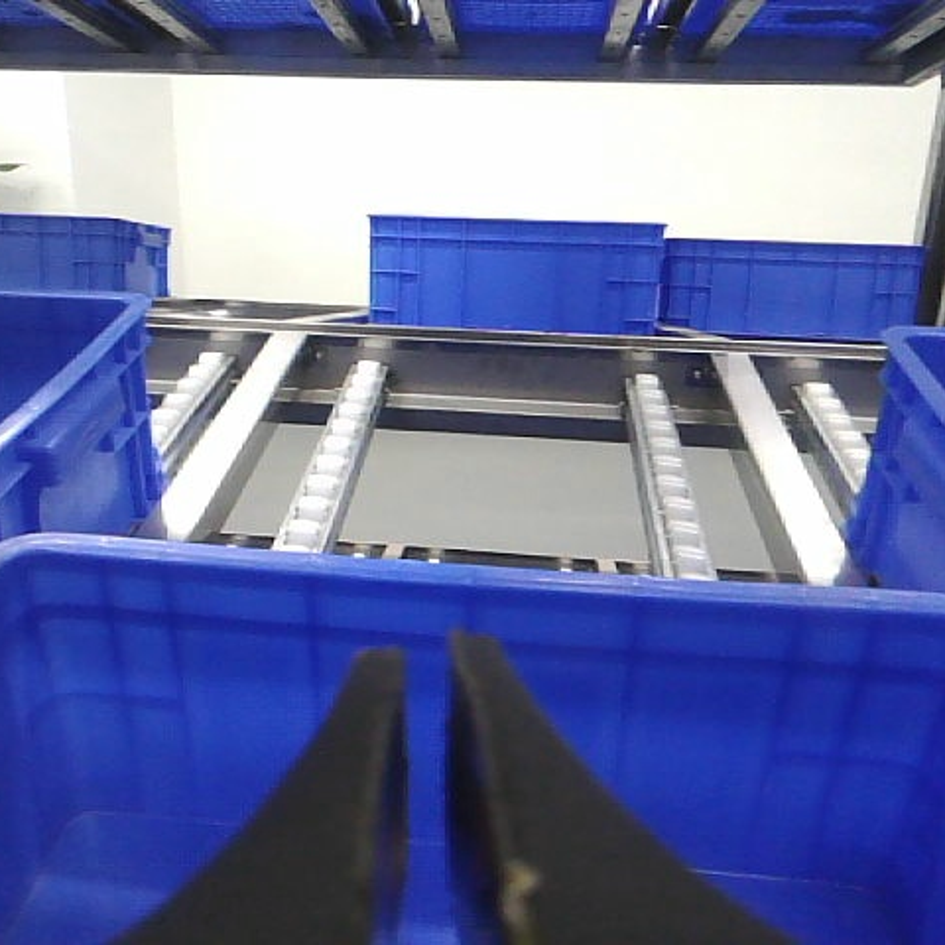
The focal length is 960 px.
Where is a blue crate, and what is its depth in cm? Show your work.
Location: (445, 274)
Edges: (371, 271), (658, 279)
Size in pixels = √((658 - 371)² + (279 - 271)²) = 287 px
True size ≈ 38.6 cm
Depth = focal length · true size / size in pixels = 960 · 38.6 / 287 = 129.1 cm
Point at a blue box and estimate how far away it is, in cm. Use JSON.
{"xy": [725, 286], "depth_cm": 153.7}
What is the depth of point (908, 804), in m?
0.413
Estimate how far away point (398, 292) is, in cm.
132.1
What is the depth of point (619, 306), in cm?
130.3
